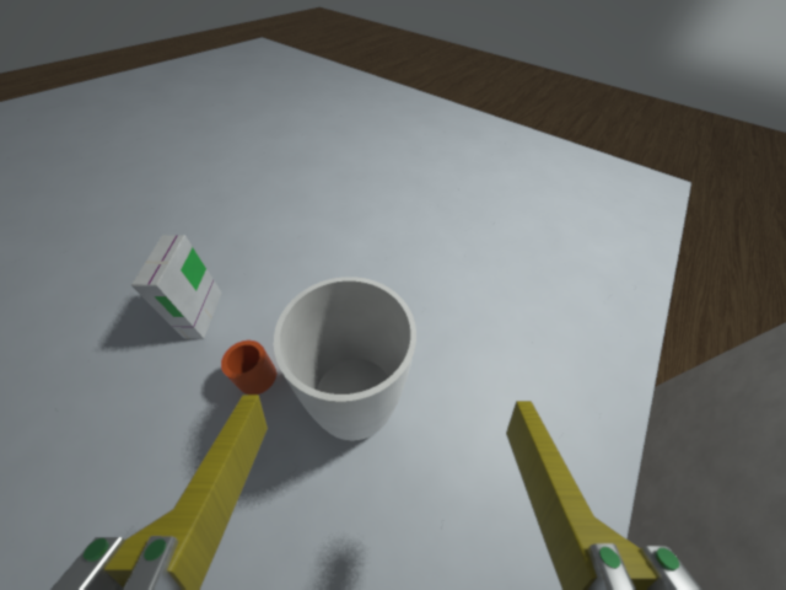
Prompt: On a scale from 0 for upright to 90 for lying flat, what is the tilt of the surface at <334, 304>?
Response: 1 degree

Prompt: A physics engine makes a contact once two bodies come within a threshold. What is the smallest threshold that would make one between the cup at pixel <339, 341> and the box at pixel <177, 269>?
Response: 4.6 inches

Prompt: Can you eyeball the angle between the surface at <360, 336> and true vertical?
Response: 3 degrees

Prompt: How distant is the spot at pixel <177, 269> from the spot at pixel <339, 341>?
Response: 5.8 inches

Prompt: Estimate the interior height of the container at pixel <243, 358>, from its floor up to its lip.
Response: 1.3 inches

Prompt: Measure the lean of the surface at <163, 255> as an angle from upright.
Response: 89 degrees

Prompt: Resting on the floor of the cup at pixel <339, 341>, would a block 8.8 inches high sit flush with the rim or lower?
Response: No

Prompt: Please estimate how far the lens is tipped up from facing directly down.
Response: 37 degrees

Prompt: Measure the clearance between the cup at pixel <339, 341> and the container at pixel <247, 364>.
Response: 1.4 inches

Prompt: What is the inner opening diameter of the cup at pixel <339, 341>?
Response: 2.9 inches

